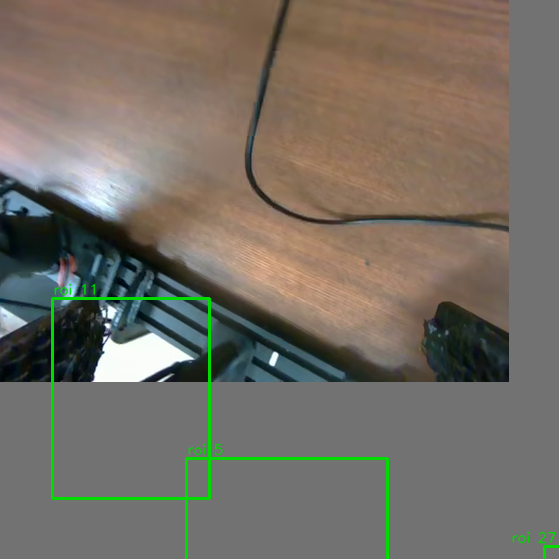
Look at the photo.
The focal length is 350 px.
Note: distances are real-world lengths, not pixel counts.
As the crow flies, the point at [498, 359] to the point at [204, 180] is 325mm.
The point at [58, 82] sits 470mm from the camera.
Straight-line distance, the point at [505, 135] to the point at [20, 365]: 335mm.
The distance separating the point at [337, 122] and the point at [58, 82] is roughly 380mm.
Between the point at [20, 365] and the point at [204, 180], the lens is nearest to the point at [20, 365].
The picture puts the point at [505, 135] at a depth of 273mm.
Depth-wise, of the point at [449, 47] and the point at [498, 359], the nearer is the point at [498, 359].
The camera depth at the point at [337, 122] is 325mm.
